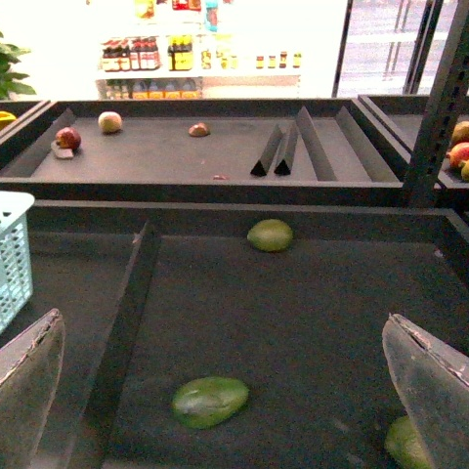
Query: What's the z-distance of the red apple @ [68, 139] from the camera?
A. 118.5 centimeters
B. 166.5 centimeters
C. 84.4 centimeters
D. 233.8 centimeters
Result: A.
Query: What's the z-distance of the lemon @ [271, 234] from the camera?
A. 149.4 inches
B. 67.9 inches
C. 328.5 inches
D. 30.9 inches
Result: D.
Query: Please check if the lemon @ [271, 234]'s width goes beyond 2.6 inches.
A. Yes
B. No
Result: A.
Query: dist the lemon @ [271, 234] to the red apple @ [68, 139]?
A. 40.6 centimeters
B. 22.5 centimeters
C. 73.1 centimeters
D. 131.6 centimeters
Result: C.
